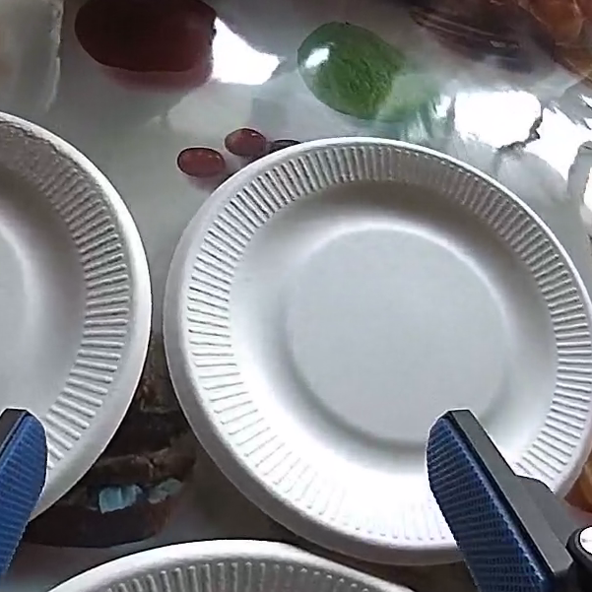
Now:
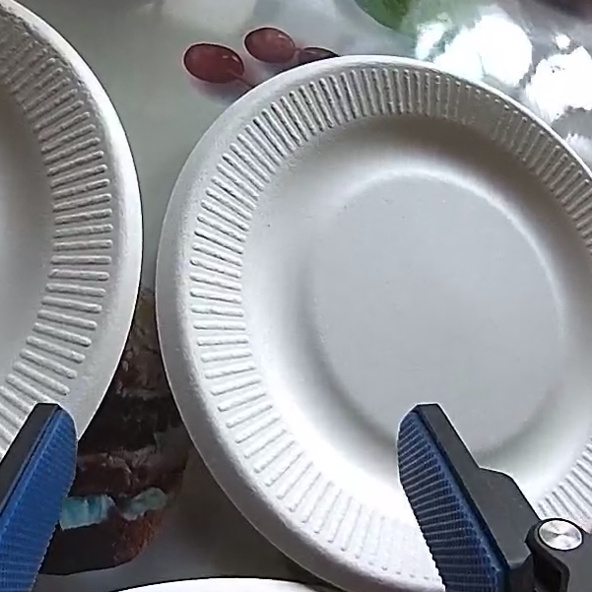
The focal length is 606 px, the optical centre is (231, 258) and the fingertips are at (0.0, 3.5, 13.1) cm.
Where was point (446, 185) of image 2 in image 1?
[398, 234]
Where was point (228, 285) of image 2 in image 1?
[219, 324]
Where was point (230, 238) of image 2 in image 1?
[218, 290]
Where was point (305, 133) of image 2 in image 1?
[274, 207]
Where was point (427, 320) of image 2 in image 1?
[387, 341]
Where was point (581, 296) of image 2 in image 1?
[528, 314]
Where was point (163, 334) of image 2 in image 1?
[171, 364]
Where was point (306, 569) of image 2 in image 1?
[296, 533]
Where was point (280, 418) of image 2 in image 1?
[266, 420]
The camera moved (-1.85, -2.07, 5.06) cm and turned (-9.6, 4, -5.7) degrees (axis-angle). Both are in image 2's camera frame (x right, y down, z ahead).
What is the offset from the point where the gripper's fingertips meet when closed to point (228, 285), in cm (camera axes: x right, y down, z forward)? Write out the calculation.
Same point in image 1: (219, 324)
Lens distortion: small
Corrected for the turn = (219, 324) rotated by (9.6, -4, 5.7) degrees = (175, 219)
Parallax in y = 219 - 285 = -66 px
Pixels from centre = 219 - 258 = -39 px
Depth = (focal length * move down - pixels from centre * move ahead) / parallax = (606 * (-2.07) - (-39) * 5.06) / (-66) = (-1254.42 - (-197.34)) / (-66) = -1057.08 / (-66) = 16.0 cm
Right of the camera = (x - centre x) * depth / focal length = (228 - 231) * 16.0 / 606 = -0.1 cm
Down from the camera = (y - centre y) * depth / focal length = (285 - 258) * 16.0 / 606 = 0.7 cm
From the fingertips = (right, down, depth) - fingertips = (-0.1, 0.7, 16.0) - (0.0, 3.5, 13.1) = (-0.1, -2.8, 2.9) cm
Would closing now pinch that exact spot? no
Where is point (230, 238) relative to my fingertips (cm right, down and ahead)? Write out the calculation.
Same point in image 1: (218, 290)
Lens distortion: small
Corrected for the turn = (218, 290) rotated by (9.6, -4, 5.7) degrees = (177, 185)
Parallax in x = 177 - 230 = -53 px
Pixels from centre = 177 - 231 = -54 px
Depth = (focal length * move right - pixels from centre * move ahead) / parallax = (606 * (-1.85) - (-54) * 5.06) / (-53) = (-1121.1 - (-273.24)) / (-53) = -847.86 / (-53) = 16.0 cm
Right of the camera = (x - centre x) * depth / focal length = (230 - 231) * 16.0 / 606 = 0.0 cm
Down from the camera = (y - centre y) * depth / focal length = (238 - 258) * 16.0 / 606 = -0.5 cm
From the fingertips = (right, down, depth) - fingertips = (0.0, -0.5, 16.0) - (0.0, 3.5, 13.1) = (0.0, -4.0, 2.9) cm
Would closing now pinch that exact spot? no
